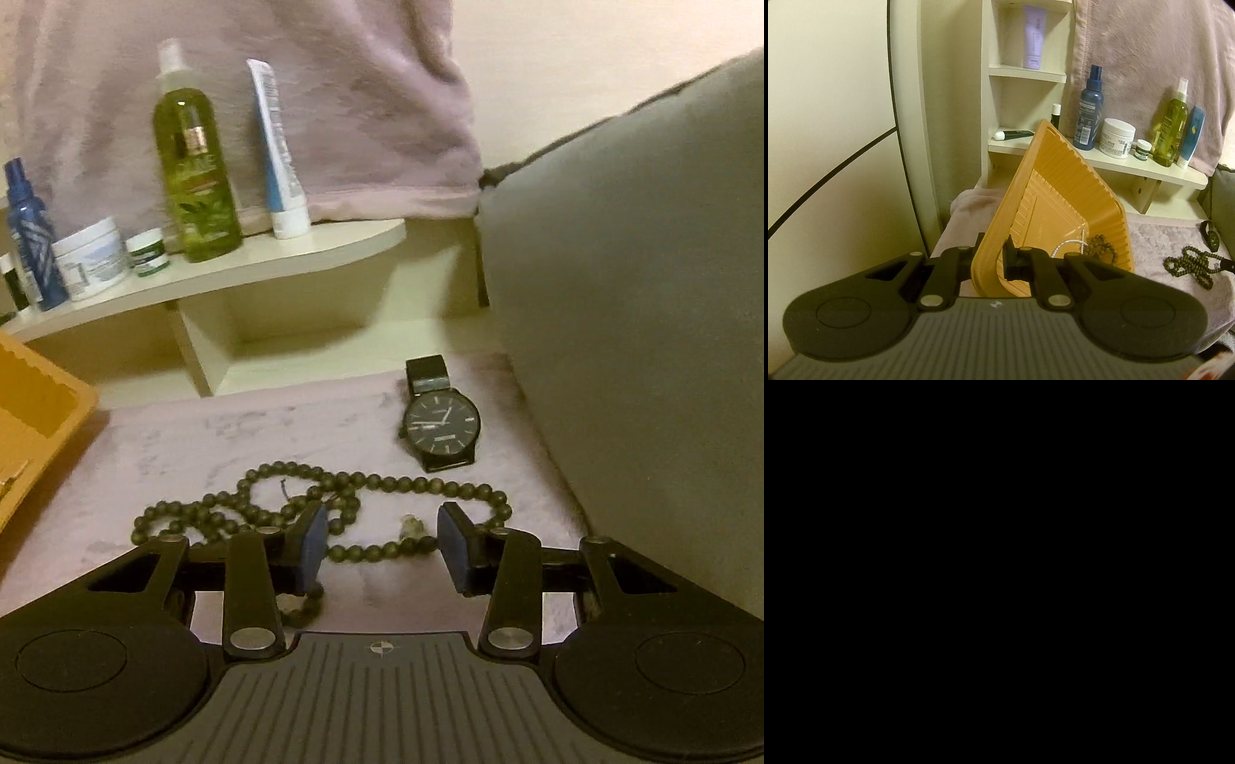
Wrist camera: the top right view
Question: Of the two, point (1094, 215) and point (895, 169), which one is farther back?
[A] point (895, 169)
[B] point (1094, 215)
Answer: A

Question: Which of these is closer to the viewer: point (1106, 274) or point (943, 66)?
[A] point (1106, 274)
[B] point (943, 66)
Answer: A

Question: the rectangular orange plastic tray seen at (1062, 187) further than 21 cm from cam
[A] No
[B] Yes
Answer: B

